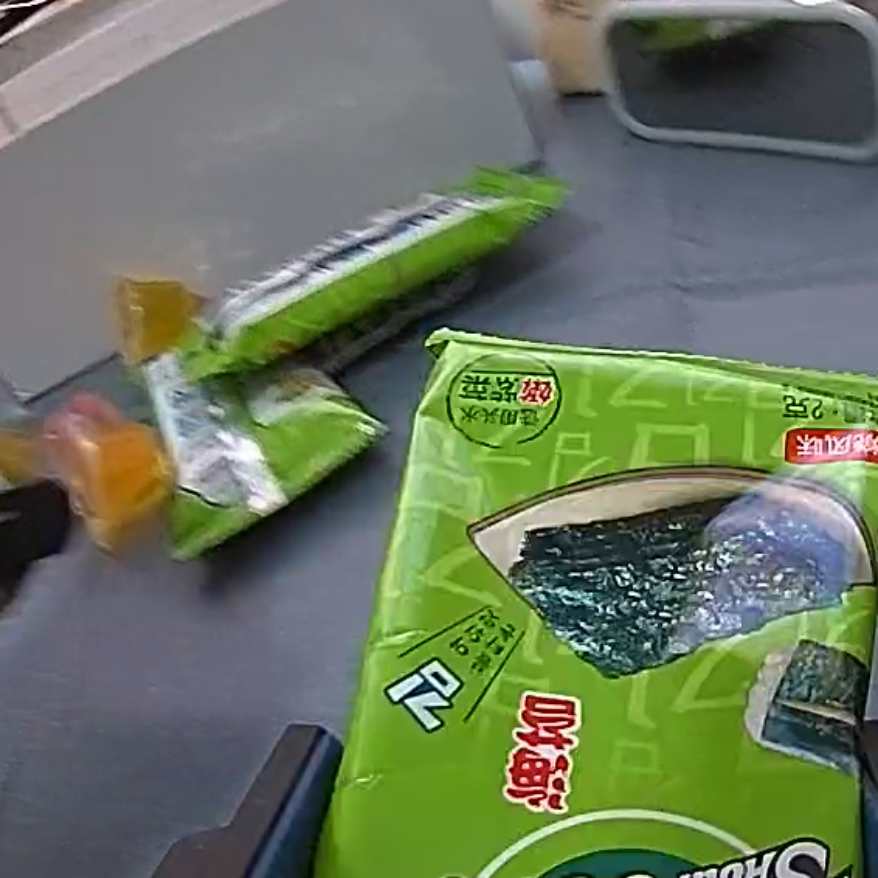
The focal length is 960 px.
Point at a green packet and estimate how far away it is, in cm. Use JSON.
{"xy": [390, 261], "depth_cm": 32.5}
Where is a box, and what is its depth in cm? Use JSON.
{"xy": [200, 121], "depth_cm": 36.5}
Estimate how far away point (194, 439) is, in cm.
31.9
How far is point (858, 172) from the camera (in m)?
0.35
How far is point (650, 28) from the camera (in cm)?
36.9
